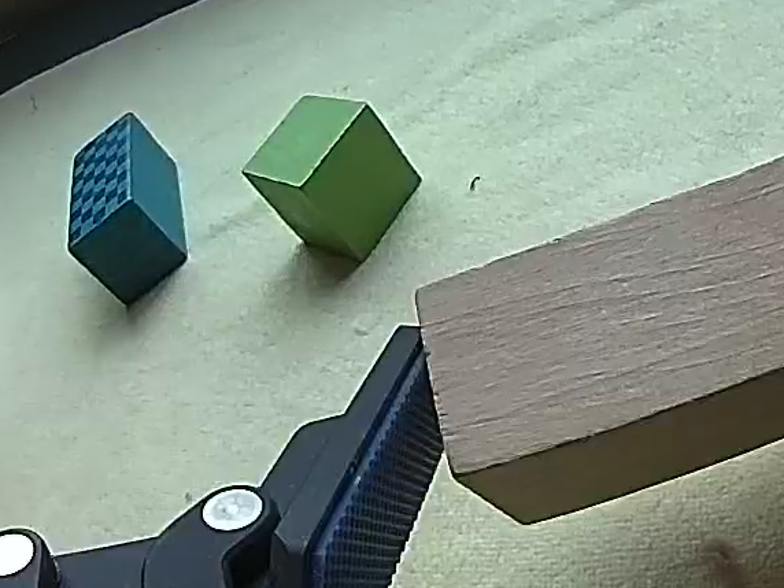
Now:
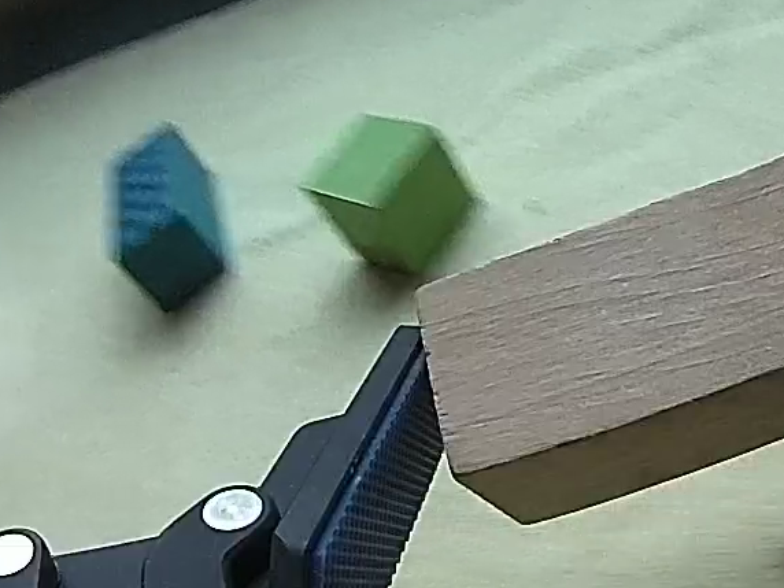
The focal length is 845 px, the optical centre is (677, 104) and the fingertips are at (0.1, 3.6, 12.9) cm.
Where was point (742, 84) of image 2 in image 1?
[692, 51]
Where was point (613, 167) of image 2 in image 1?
[554, 141]
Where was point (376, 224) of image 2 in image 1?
[314, 206]
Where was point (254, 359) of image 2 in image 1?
[205, 347]
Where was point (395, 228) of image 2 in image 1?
[336, 210]
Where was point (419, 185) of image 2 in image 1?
[360, 165]
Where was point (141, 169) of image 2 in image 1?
[95, 160]
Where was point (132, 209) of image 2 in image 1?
[82, 199]
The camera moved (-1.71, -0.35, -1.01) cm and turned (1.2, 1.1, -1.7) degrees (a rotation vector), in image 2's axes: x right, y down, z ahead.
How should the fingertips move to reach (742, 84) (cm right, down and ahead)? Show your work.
Match in image 1: (692, 51)
Lens distortion: small
Corrected for the turn = (692, 51) rotated by (-1.2, -1.1, 1.7) degrees = (677, 69)
Parallax in x = 677 - 742 = -65 px
Pixels from centre = 677 - 677 = 0 px
Depth = (focal length × move right - pixels from centre × move ahead) / parallax = (845 × (-1.71) - 0 × (-1.01)) / (-65) = (-1444.95 - 0) / (-65) = -1444.95 / (-65) = 22.2 cm
Right of the camera = (x - centre x) × depth / focal length = (742 - 677) × 22.2 / 845 = 1.7 cm
Down from the camera = (y - centre y) × depth / focal length = (84 - 104) × 22.2 / 845 = -0.5 cm
Offset = (right, down, depth) - fingertips = (1.7, -0.5, 22.2) - (0.1, 3.6, 12.9) = (1.6, -4.1, 9.3) cm
If I closed now, would that point be between the fingertips? no
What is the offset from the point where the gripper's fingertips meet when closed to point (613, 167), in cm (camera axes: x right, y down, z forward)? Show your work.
Match in image 1: (554, 141)
Lens distortion: small
Corrected for the turn = (554, 141) rotated by (-1.2, -1.1, 1.7) degrees = (536, 155)
Parallax in x = 536 - 613 = -77 px
Pixels from centre = 536 - 677 = -141 px
Depth = (focal length × move right - pixels from centre × move ahead) / parallax = (845 × (-1.71) - (-141) × (-1.01)) / (-77) = (-1444.95 - 142.41) / (-77) = -1587.36 / (-77) = 20.6 cm
Right of the camera = (x - centre x) × depth / focal length = (613 - 677) × 20.6 / 845 = -1.6 cm
Down from the camera = (y - centre y) × depth / focal length = (167 - 104) × 20.6 / 845 = 1.5 cm
Offset = (right, down, depth) - fingertips = (-1.6, 1.5, 20.6) - (0.1, 3.6, 12.9) = (-1.7, -2.1, 7.7) cm
If I closed now, would that point be between the fingertips? no
